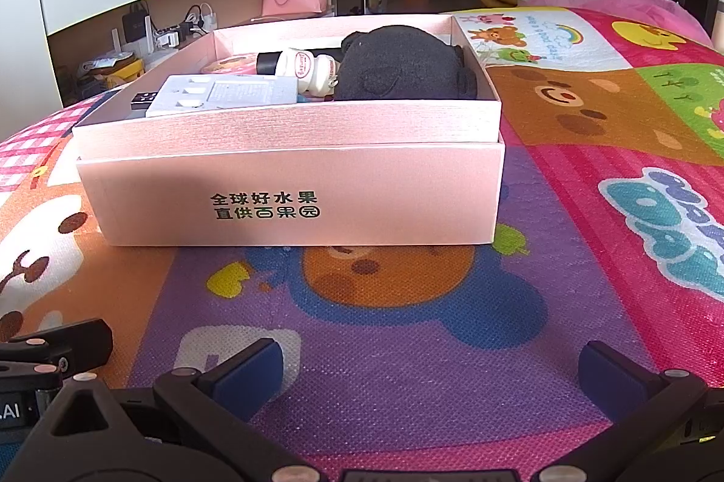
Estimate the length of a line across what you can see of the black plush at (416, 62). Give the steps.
Physical size ≈ 6.1 cm
Edge pixels: (341, 63), (463, 62)
Size in the image = sqrt((463 - 341)^2 + (63 - 62)^2) = 122 px
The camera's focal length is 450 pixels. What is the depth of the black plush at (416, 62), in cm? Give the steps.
Distance from the camera = focal length * physical size / size in the image = 450 * 6.1 / 122 = 22.5 cm
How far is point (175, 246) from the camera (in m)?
0.194
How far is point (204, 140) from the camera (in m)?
0.163
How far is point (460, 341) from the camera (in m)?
0.160
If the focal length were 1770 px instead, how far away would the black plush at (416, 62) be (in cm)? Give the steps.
Distance from the camera = focal length * physical size / size in the image = 1770 * 6.1 / 122 = 88.5 cm
